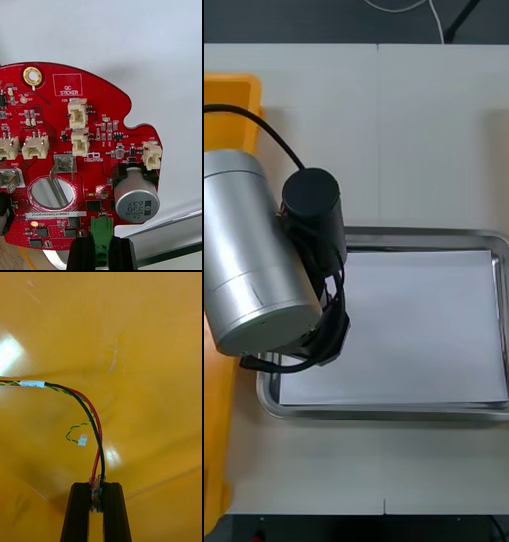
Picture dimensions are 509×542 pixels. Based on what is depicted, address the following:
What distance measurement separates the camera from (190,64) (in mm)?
148

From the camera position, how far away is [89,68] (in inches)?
5.74

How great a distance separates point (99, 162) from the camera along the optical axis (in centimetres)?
10.1

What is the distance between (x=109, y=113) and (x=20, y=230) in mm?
81

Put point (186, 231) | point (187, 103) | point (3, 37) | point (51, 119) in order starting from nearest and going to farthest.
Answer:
point (51, 119)
point (3, 37)
point (187, 103)
point (186, 231)

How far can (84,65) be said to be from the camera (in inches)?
5.71

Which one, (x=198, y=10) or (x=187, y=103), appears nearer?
(x=198, y=10)

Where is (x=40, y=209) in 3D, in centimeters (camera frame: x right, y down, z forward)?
(-3.1, 3.8, 11.0)

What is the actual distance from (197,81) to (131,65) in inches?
1.93

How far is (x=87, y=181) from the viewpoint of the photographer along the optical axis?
0.105 m

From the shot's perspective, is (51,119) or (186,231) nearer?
(51,119)

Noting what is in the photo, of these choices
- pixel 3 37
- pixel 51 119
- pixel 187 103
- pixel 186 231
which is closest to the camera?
pixel 51 119

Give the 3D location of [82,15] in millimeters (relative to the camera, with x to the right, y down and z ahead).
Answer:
(-11, -72, 134)

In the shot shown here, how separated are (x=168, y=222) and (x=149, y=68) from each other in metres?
0.136

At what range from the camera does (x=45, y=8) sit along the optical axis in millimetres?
132

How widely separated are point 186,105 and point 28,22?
11.9 centimetres

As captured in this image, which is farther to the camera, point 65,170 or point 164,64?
point 164,64

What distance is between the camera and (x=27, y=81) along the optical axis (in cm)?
8.5

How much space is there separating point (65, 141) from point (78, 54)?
0.236 ft

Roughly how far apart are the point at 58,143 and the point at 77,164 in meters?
0.014

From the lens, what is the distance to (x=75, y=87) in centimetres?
8.6

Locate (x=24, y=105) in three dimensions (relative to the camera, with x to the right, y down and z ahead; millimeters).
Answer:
(-31, -12, 89)

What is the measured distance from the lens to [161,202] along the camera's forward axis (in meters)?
0.192
